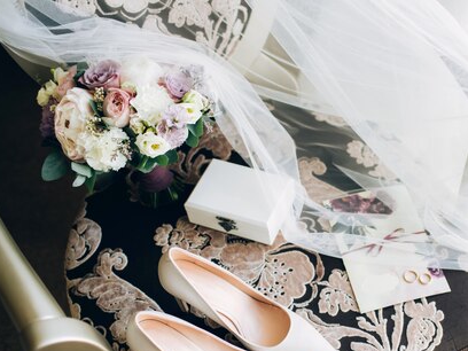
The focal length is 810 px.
Side to side, the width of the white card at pixel 391,259 is about 4 in.
Based on the photo, the length of the white ring box is estimated at 5 in.
The white card at pixel 391,259 has a depth from the camera of 42 in.
